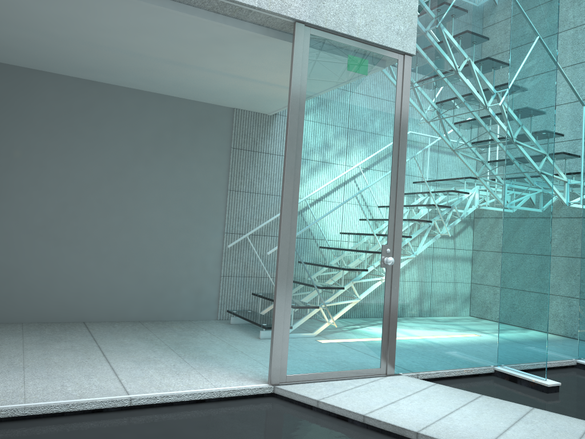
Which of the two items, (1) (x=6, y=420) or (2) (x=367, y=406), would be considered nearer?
(1) (x=6, y=420)

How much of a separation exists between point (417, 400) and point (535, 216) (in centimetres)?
158

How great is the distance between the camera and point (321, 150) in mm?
2966

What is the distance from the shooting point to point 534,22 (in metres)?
3.61

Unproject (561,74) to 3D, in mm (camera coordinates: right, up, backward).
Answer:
(2153, 1019, -4055)

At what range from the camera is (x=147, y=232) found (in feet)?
14.5

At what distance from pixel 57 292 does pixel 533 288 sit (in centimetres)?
358

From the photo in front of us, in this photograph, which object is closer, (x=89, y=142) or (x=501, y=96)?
(x=501, y=96)

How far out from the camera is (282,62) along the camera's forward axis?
3.47 metres

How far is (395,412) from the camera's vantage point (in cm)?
245

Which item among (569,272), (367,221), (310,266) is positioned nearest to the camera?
(310,266)

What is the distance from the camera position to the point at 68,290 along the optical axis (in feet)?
13.5

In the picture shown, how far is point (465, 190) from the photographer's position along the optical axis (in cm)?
351

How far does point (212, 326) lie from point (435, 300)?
1.96 m

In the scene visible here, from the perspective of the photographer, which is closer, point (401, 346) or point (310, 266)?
point (310, 266)

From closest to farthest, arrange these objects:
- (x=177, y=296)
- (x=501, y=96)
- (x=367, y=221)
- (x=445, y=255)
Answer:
1. (x=367, y=221)
2. (x=445, y=255)
3. (x=501, y=96)
4. (x=177, y=296)

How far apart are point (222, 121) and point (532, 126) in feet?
8.73

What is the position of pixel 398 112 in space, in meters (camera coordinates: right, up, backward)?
(0.68, 0.57, -3.25)

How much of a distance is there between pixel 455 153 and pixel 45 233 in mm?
3194

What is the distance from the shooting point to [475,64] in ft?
11.8

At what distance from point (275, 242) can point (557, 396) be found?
2717 millimetres

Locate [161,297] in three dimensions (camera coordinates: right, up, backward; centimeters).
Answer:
(-116, -84, -446)

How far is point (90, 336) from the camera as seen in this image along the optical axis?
11.9 feet
